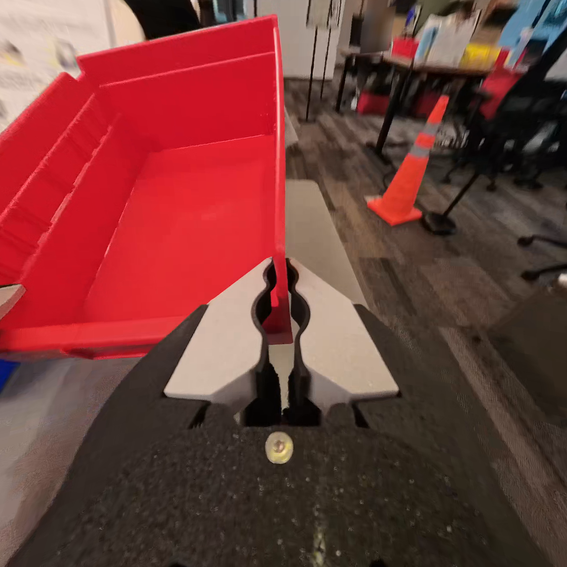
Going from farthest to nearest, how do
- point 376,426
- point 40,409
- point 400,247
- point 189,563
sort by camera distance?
point 400,247, point 40,409, point 376,426, point 189,563

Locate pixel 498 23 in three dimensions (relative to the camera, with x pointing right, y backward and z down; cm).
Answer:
(263.0, -291.6, -318.7)

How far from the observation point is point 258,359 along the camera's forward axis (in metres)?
0.073

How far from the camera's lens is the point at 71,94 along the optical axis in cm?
22.5

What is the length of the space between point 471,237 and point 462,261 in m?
0.313

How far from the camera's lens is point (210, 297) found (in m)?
0.197

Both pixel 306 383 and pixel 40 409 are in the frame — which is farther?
pixel 40 409

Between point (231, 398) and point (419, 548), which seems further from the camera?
point (231, 398)

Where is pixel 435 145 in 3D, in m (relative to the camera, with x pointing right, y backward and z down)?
(1.860, -2.917, -1.693)

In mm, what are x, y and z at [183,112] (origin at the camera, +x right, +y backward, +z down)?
(-118, -280, -202)

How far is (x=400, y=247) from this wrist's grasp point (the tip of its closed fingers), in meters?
1.578

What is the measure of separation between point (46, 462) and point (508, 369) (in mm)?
1429

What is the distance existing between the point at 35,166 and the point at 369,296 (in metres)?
1.235

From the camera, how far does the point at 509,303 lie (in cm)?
125.9

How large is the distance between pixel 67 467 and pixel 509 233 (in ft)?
7.913

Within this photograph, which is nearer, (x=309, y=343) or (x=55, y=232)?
(x=309, y=343)

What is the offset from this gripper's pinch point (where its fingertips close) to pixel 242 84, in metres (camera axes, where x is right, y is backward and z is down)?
(-0.044, -0.108, -0.202)

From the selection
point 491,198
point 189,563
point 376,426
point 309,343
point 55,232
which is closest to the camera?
point 189,563

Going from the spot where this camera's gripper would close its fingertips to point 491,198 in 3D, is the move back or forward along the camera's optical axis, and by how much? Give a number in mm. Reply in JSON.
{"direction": "forward", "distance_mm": 1899}

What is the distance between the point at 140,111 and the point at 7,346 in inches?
10.82

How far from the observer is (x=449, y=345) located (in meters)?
1.068

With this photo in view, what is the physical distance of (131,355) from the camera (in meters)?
0.160

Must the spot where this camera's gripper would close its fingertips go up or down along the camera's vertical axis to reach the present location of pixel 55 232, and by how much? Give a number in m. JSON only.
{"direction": "up", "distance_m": 0.028}

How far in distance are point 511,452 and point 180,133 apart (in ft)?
4.234

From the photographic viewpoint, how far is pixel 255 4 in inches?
126.93

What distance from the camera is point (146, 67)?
247 mm

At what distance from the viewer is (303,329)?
9.1 centimetres
